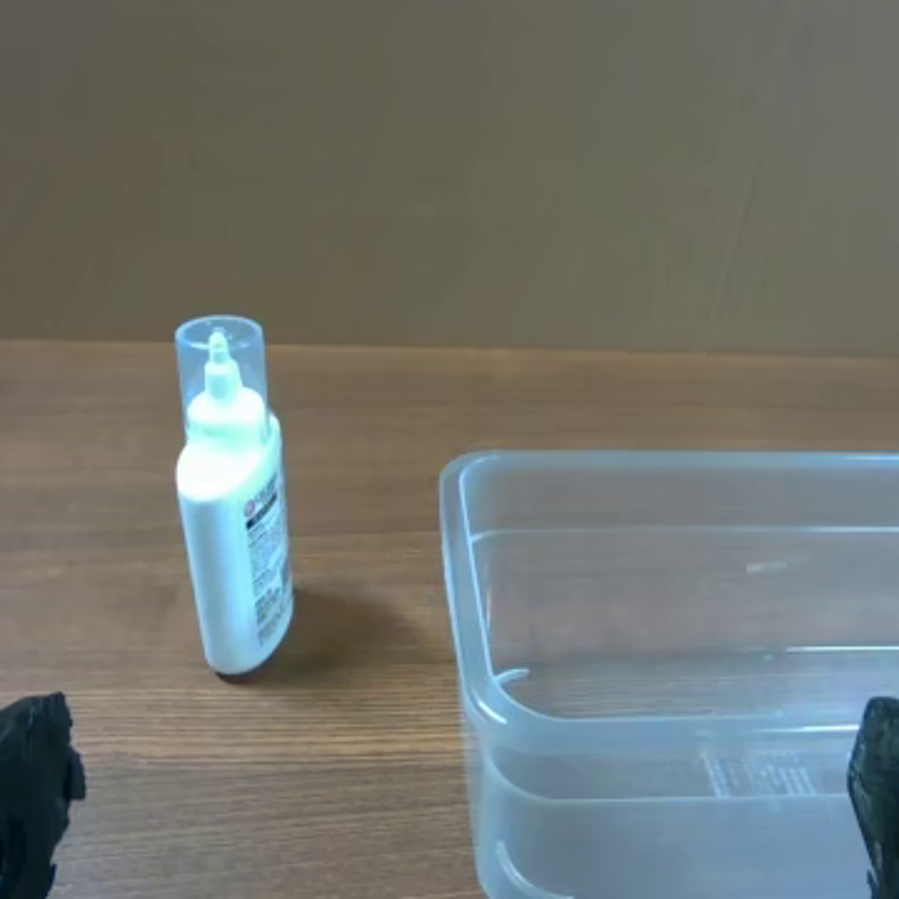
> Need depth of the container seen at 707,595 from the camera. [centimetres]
It's about 33.7 centimeters away.
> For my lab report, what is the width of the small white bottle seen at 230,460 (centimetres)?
I'd put it at 3.8 centimeters.
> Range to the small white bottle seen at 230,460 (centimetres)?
28.6 centimeters, roughly.
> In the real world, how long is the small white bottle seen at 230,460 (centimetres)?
Around 14.1 centimeters long.
